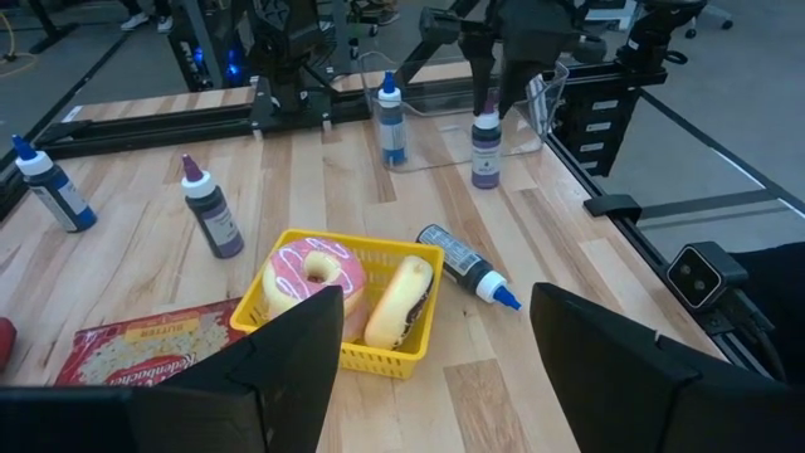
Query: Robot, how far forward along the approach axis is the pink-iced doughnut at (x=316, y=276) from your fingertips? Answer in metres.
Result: 0.215
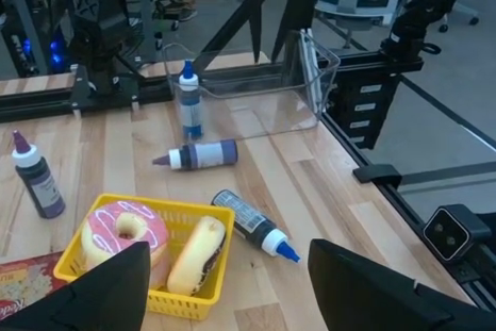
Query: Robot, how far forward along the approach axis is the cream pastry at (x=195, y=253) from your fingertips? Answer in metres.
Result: 0.168
